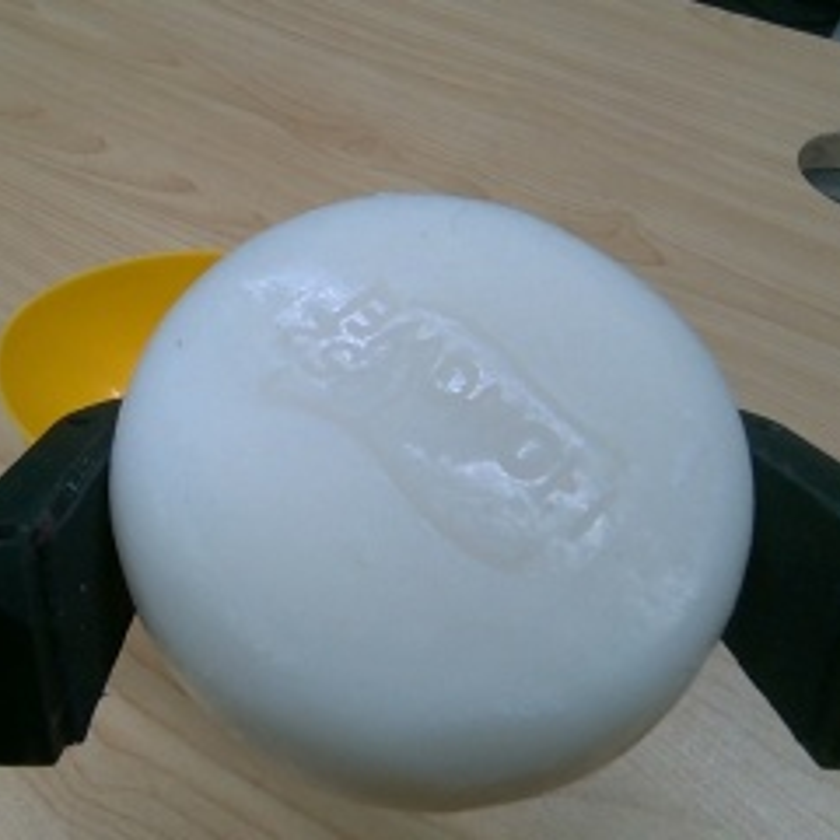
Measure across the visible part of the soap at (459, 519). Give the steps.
Physical size ≈ 6.3 cm
Endpoints: (159, 326), (695, 671)
Size in the image = √((695 - 159)² + (671 - 326)²) = 637 px
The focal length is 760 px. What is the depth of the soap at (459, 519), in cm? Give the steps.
Distance from the camera = focal length · physical size / size in the image = 760 · 6.3 / 637 = 7.5 cm
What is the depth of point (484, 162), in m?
0.296
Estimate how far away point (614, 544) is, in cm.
6.9
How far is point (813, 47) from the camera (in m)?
0.333
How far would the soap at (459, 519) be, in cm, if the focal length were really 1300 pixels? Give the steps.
Distance from the camera = focal length · physical size / size in the image = 1300 · 6.3 / 637 = 12.9 cm
